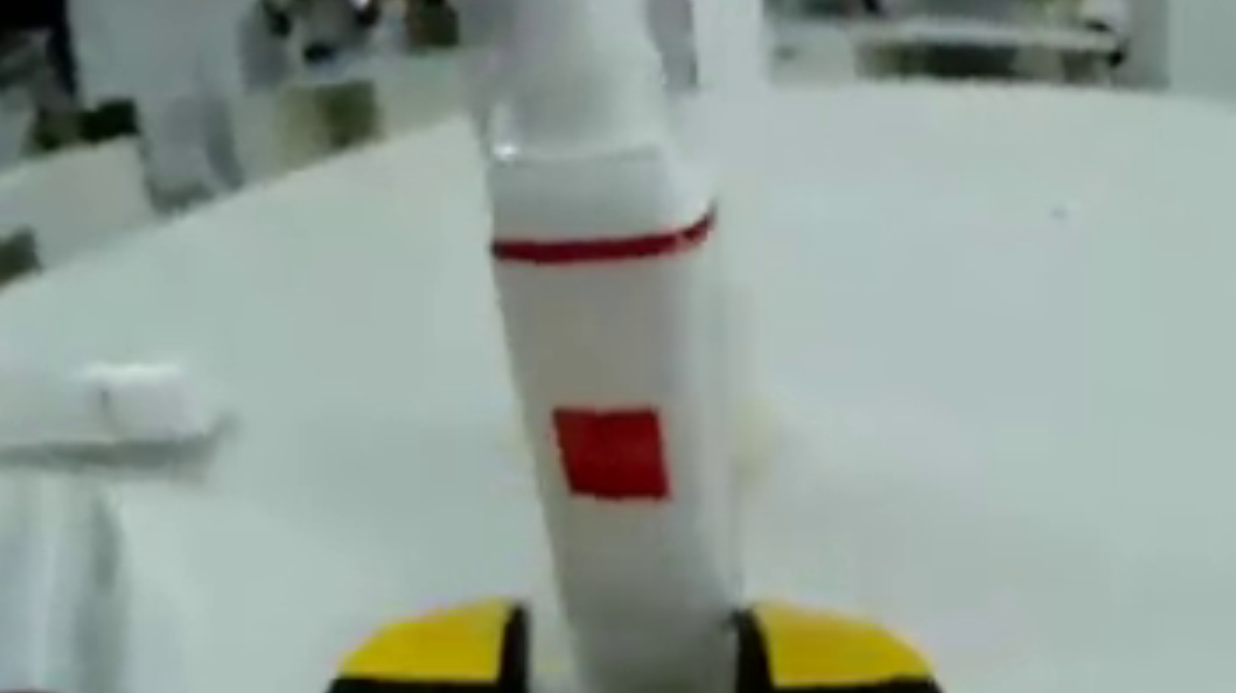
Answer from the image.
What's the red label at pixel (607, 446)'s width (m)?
~0.014 m

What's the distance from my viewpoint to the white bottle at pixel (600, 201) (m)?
~0.084 m

